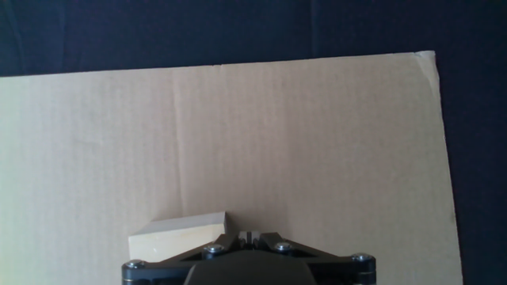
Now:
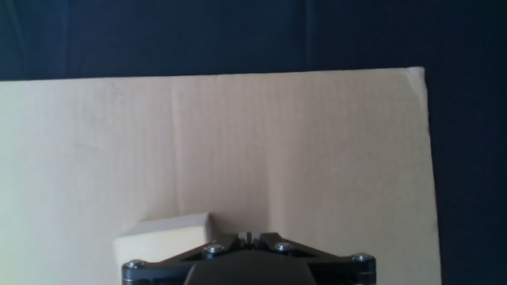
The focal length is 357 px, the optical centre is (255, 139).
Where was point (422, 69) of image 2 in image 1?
[433, 53]
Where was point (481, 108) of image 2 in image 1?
[495, 91]
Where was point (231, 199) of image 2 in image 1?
[239, 193]
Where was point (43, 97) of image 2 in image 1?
[39, 93]
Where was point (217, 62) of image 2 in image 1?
[219, 51]
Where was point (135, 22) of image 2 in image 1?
[134, 13]
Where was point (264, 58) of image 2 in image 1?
[268, 46]
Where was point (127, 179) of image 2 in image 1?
[129, 176]
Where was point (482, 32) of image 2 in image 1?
[492, 13]
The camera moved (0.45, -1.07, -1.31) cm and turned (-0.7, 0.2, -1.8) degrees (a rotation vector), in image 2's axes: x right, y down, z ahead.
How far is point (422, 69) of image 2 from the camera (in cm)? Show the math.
Match in image 1: (433, 53)
Lens distortion: small
Corrected for the turn = (433, 53) rotated by (0.7, -0.2, 1.8) degrees = (435, 54)
Parallax in y = 54 - 69 = -15 px
Pixels from centre = 54 - 139 = -85 px
Depth = (focal length * move down - pixels from centre * move ahead) / parallax = (357 * (-1.07) - (-85) * (-1.31)) / (-15) = (-381.99 - 111.35) / (-15) = -493.34 / (-15) = 32.9 cm
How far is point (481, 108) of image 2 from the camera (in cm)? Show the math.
Match in image 1: (495, 91)
Lens distortion: small
Corrected for the turn = (495, 91) rotated by (0.7, -0.2, 1.8) degrees = (495, 94)
Parallax in x = 495 - 481 = 14 px
Pixels from centre = 495 - 255 = 240 px
Depth = (focal length * move right - pixels from centre * move ahead) / parallax = (357 * 0.45 - 240 * (-1.31)) / 14 = (160.65 - (-314.4)) / 14 = 475.05 / 14 = 33.9 cm
